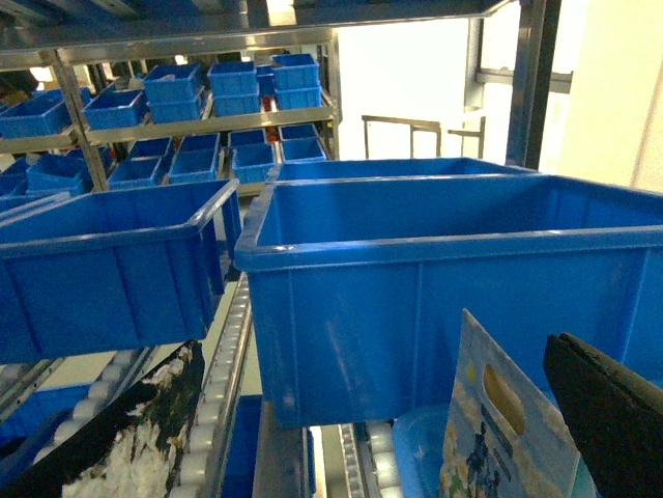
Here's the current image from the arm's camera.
(1) How long would a straight line from point (x=334, y=190) to point (x=379, y=479) be?
[A] 16 in [B] 30 in
Solution: [A]
(2) Compute the depth of point (x=429, y=246) in camera coordinates.
[A] 12 in [B] 33 in [C] 20 in
Solution: [A]
(3) Need depth of point (x=430, y=169) from the camera.
[A] 61 in [B] 22 in [C] 37 in [D] 100 in
Solution: [C]
(4) Estimate how far point (x=578, y=364) lies from point (x=567, y=289) in the physical scene.
[A] 11 in [B] 20 in
Solution: [A]
